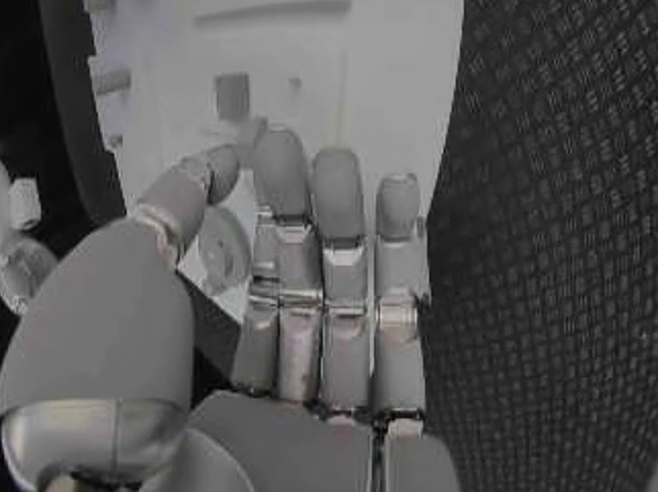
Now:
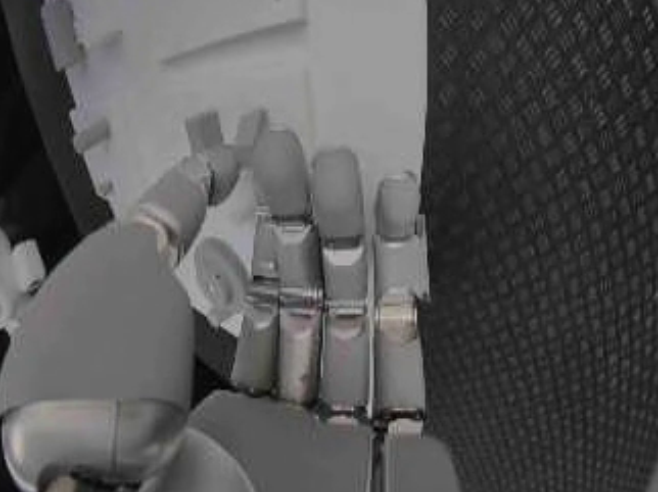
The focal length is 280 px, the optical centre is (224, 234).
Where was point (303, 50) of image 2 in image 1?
[342, 31]
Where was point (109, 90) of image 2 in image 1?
[136, 40]
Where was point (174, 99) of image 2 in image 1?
[204, 56]
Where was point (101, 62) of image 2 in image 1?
[131, 10]
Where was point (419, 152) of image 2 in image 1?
[439, 149]
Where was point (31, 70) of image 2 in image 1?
[54, 11]
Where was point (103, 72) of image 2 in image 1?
[132, 21]
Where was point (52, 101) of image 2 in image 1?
[69, 44]
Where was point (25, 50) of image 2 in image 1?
out of view
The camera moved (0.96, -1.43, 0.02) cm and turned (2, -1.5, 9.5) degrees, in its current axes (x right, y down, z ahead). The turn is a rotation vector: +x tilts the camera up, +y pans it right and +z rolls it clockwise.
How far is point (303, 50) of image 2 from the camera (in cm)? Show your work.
Match in image 1: (342, 31)
Lens distortion: too large to triangulate
Depth ≈ 11.2 cm
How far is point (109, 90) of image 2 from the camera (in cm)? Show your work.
Match in image 1: (136, 40)
Lens distortion: too large to triangulate
Depth ≈ 23.9 cm
